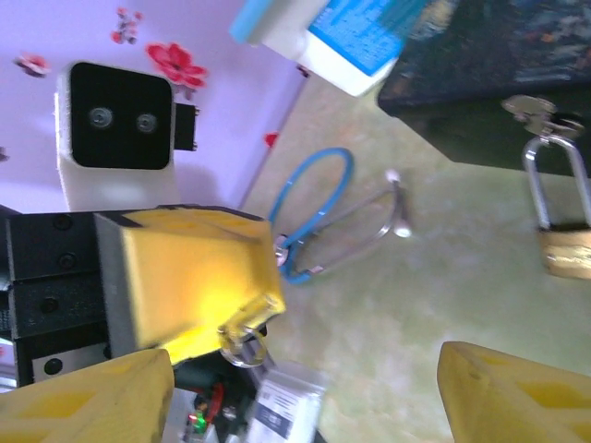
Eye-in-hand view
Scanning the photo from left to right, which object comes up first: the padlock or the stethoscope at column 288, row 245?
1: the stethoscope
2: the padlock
1: the stethoscope
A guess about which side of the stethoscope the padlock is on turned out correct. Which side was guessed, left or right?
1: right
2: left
1: right
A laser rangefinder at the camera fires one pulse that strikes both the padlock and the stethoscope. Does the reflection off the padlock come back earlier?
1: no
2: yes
2: yes
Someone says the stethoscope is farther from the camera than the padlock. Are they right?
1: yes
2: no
1: yes
